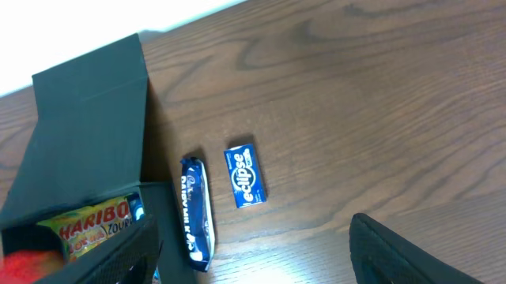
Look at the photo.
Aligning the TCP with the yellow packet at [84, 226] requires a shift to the left.
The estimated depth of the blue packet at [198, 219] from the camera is 333 mm.
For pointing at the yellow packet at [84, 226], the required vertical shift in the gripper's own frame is down.
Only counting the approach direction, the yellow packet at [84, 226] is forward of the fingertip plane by 198 mm.
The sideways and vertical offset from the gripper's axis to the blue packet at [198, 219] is 70 mm left and 161 mm down.
